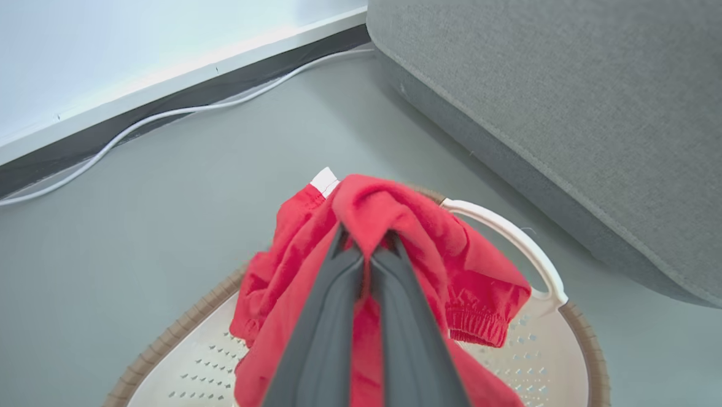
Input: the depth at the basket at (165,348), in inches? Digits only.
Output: 6.2
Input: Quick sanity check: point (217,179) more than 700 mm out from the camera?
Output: no
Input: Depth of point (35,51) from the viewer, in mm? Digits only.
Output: 259
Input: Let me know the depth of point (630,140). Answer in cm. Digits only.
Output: 23.3
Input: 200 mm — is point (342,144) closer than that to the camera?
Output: no
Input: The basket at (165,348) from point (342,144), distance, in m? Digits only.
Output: 0.313
